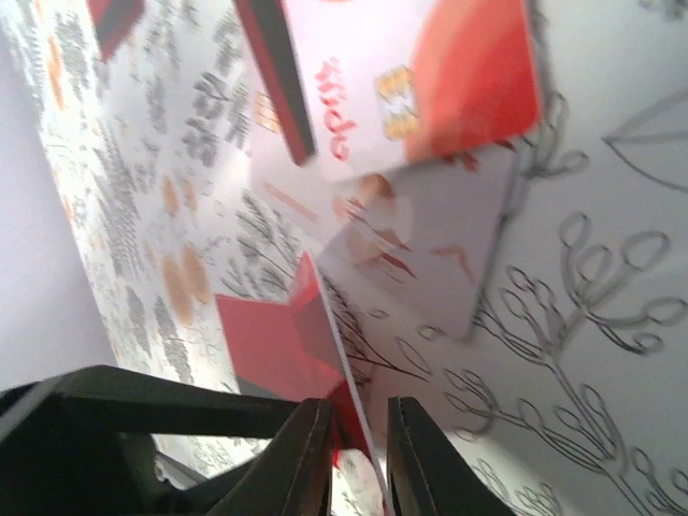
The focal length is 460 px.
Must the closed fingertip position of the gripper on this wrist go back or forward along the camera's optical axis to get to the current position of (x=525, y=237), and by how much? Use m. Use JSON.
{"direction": "back", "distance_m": 0.021}

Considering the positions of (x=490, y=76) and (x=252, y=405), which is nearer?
(x=490, y=76)

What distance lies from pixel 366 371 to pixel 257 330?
2.55 inches

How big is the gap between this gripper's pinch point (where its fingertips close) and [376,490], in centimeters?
5.1

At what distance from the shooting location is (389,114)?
8.7cm

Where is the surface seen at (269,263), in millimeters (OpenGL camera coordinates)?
(-24, -2, -152)

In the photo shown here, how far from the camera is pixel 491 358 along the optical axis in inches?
3.38

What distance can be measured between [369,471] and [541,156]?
0.338 feet

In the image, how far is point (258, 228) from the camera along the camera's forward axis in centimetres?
15.1

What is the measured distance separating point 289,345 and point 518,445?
8.6 centimetres

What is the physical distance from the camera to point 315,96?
0.340 ft

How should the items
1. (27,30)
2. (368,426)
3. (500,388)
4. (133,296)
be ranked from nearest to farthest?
(500,388), (368,426), (133,296), (27,30)

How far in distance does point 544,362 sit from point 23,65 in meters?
0.611

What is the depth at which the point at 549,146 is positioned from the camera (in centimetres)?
6.6

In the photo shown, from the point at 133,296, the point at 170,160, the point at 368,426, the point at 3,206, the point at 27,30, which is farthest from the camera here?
the point at 3,206

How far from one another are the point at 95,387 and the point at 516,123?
0.135 meters

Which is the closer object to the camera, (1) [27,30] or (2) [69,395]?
(2) [69,395]

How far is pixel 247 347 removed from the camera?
18.7 cm

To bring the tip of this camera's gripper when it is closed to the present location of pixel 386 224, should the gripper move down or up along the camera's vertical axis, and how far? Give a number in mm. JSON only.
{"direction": "up", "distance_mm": 42}

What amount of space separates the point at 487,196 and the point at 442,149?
11 millimetres

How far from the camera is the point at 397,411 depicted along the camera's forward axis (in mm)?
87

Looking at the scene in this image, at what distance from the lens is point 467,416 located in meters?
0.095

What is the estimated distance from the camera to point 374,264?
10.6 cm

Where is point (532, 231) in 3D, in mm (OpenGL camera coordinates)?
(30, 4, -72)

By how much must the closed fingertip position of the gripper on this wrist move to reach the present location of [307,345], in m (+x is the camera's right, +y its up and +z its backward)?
(-0.016, 0.007, -0.050)

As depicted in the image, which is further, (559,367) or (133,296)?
(133,296)

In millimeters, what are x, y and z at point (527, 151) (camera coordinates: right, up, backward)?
(28, 16, -69)
